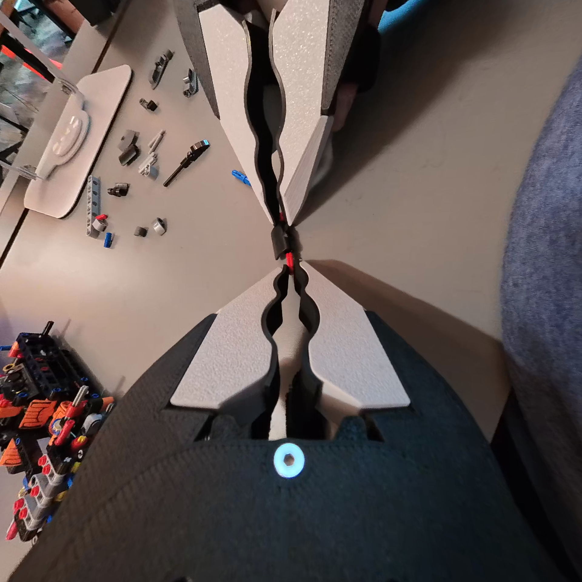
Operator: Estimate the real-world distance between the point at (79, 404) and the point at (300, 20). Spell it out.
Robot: twenty-seven centimetres
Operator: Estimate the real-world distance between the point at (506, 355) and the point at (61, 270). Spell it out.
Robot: forty-one centimetres
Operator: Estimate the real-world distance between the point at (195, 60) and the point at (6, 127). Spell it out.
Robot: five hundred nine centimetres
